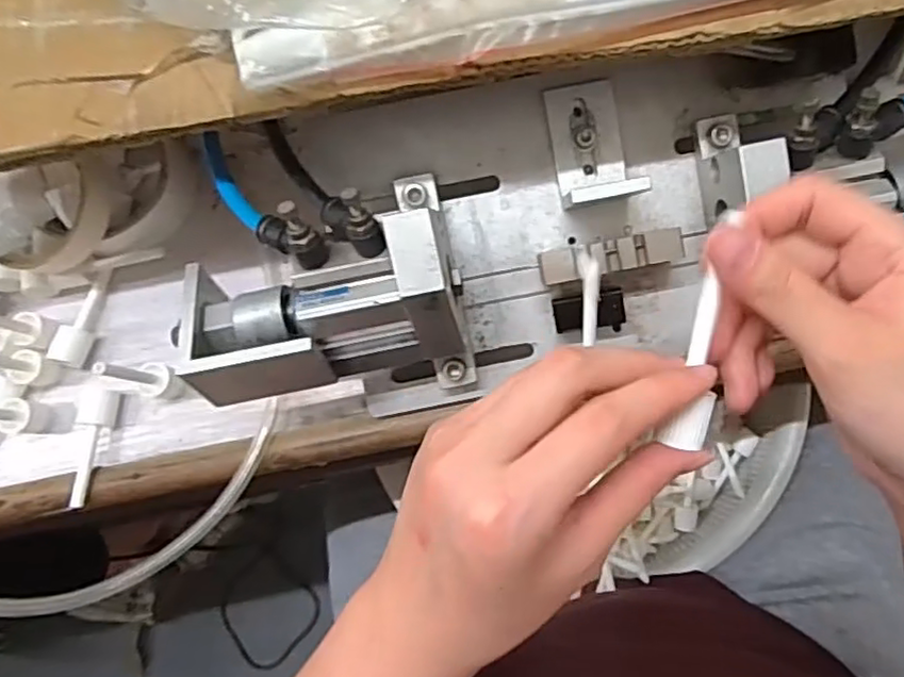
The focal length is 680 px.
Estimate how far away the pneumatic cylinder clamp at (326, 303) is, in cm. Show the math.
Edges: (175, 341), (470, 339)
Actual span ≈ 14.0 cm
Span in the image = √((470 - 175)² + (341 - 339)²) = 295 px
Distance = focal length · actual span / span in the image = 680 · 14.0 / 295 = 32.3 cm
